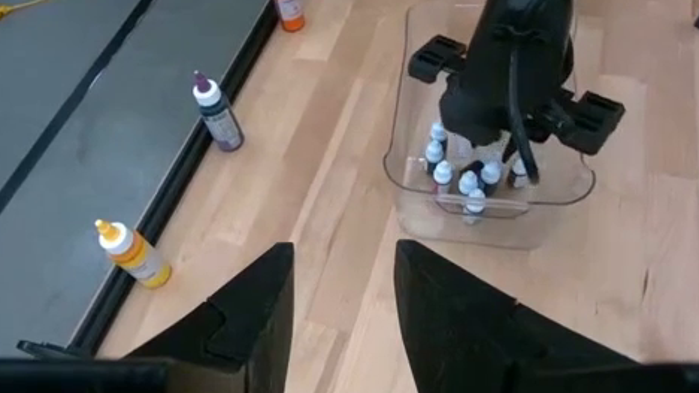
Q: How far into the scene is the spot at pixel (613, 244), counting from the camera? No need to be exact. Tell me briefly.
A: Maybe 19 in.
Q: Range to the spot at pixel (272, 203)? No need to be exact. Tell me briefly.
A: Its depth is about 21 in.
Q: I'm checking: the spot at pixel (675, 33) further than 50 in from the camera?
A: No.
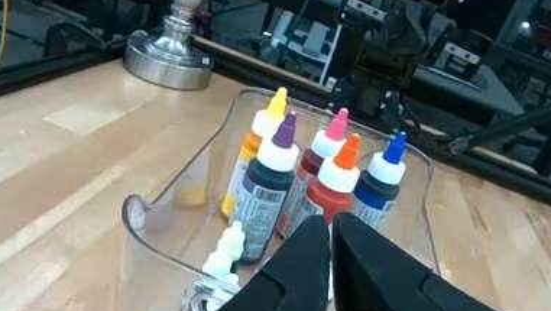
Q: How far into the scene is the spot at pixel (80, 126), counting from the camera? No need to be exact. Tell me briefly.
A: Maybe 18 in.
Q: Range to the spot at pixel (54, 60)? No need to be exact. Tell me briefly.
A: Its depth is about 22 in.
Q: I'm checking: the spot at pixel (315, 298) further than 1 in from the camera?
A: Yes.
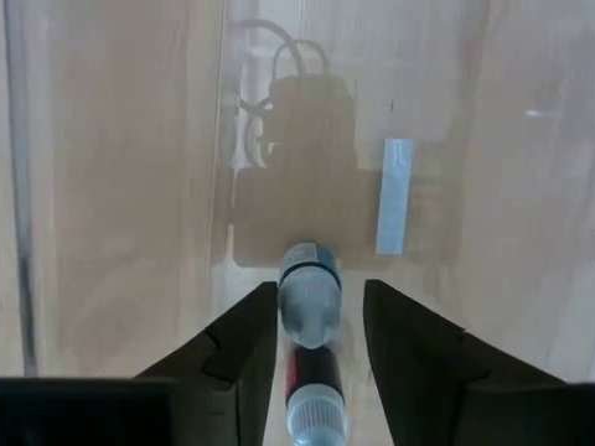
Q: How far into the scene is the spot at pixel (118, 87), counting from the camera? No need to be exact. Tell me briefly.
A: Maybe 5 in.
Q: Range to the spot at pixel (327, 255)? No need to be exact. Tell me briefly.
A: Its depth is about 5 in.
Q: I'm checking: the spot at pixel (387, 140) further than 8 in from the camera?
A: No.
